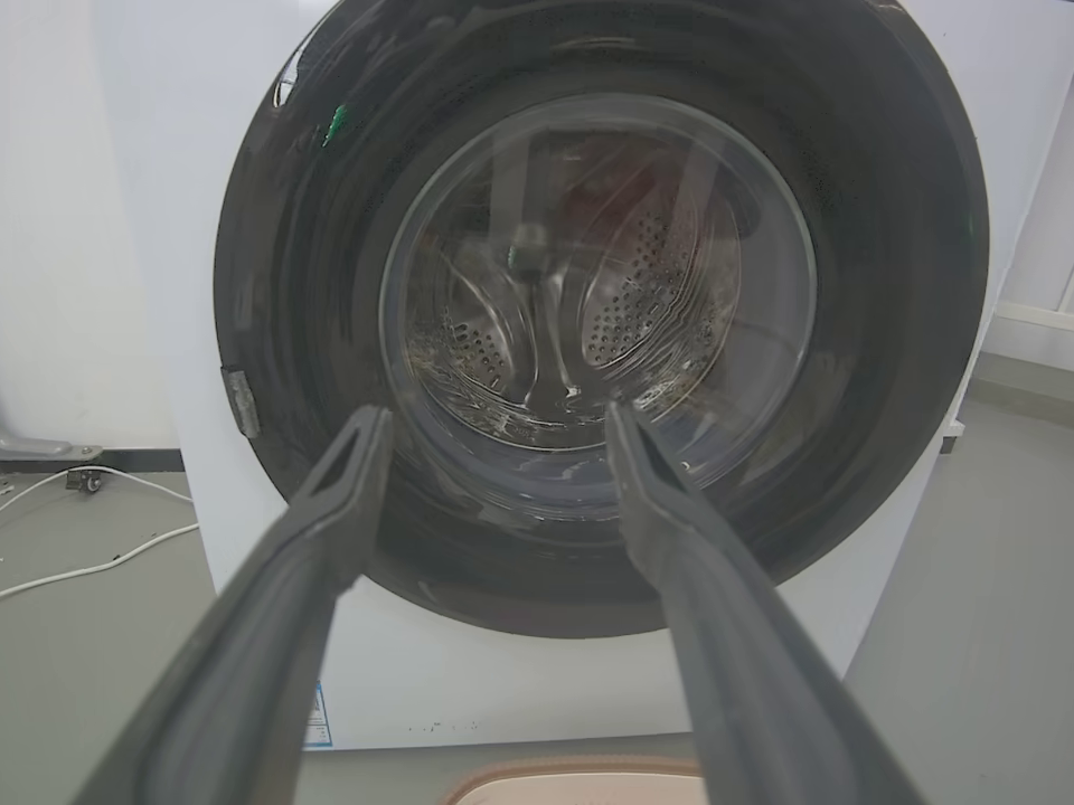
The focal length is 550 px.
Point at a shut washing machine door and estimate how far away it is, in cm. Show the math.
Position in the image: (873, 281)
Edge pixels: (215, 319), (979, 319)
Apparent span = 979 - 215 = 764 px
True span ≈ 49.4 cm
Distance = focal length × true span / apparent span = 550 × 49.4 / 764 = 35.6 cm
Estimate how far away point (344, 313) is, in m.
0.36
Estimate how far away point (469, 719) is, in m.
0.55
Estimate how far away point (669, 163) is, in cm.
36.6
